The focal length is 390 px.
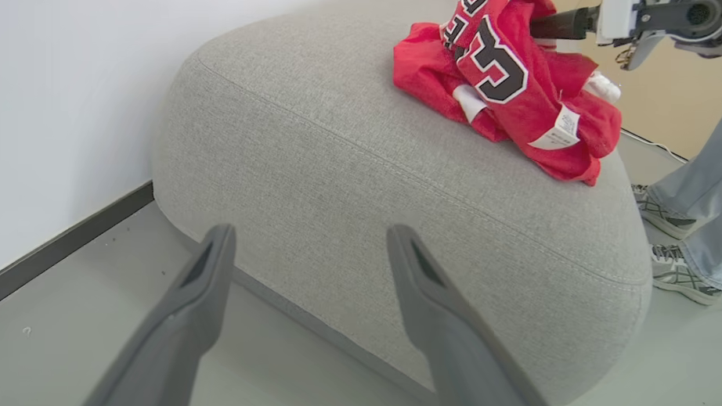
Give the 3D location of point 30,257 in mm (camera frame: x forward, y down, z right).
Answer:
(435, 71, -415)

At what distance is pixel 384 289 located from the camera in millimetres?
376

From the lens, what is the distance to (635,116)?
5.443ft

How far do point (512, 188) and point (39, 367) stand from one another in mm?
532

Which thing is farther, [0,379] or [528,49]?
[0,379]

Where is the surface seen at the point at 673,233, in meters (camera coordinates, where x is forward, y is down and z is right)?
(1.131, 0.083, 0.861)

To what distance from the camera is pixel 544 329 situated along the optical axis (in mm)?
343

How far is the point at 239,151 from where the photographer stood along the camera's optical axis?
14.37 inches

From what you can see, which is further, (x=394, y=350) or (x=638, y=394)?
(x=638, y=394)

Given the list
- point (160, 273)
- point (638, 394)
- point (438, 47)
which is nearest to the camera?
point (438, 47)

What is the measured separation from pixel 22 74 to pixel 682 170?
1381mm

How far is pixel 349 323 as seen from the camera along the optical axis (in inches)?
16.69

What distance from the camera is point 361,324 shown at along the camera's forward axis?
41.6 centimetres

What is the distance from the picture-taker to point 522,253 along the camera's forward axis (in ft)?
1.091

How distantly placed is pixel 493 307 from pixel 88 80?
1.565 ft

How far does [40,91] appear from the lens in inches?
13.52

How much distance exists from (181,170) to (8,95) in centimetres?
17.4

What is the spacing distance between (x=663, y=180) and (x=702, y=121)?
72.2 centimetres

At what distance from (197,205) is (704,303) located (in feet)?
3.772

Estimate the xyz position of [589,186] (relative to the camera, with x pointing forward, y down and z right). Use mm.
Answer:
(377, -16, 211)

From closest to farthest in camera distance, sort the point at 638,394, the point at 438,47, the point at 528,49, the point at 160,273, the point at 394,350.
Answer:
the point at 528,49 → the point at 438,47 → the point at 394,350 → the point at 160,273 → the point at 638,394

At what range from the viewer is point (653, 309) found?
0.891m

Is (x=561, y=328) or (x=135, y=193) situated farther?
(x=135, y=193)
